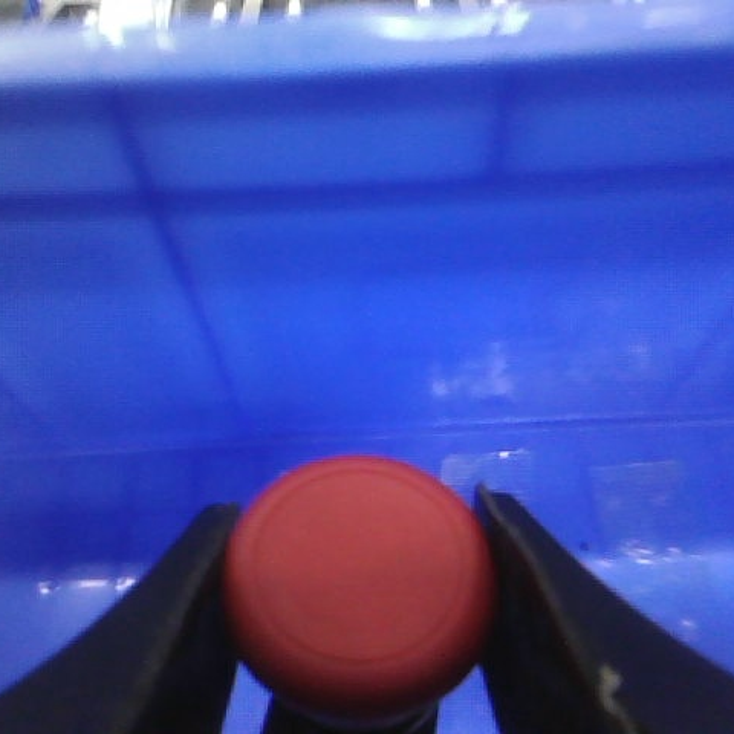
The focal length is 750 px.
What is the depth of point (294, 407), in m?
0.250
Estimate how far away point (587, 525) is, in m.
0.251
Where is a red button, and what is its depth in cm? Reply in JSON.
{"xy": [358, 574], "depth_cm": 10.0}
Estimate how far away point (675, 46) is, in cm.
13.7
